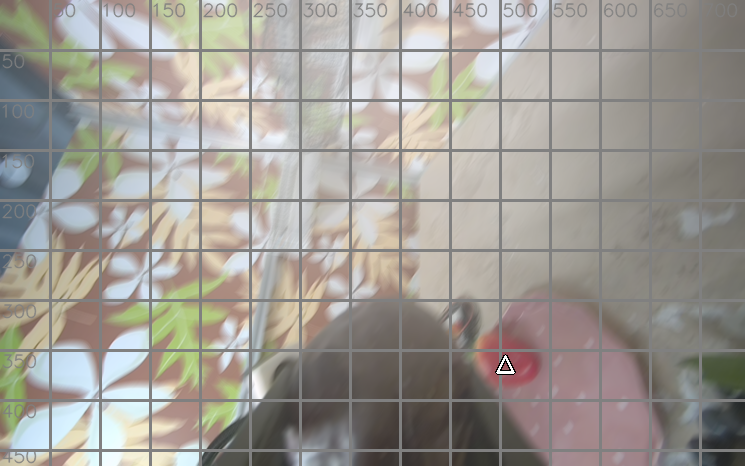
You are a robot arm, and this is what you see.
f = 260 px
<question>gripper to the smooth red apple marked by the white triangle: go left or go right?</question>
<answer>Right.</answer>
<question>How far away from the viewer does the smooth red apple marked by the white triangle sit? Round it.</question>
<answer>32 centimeters.</answer>
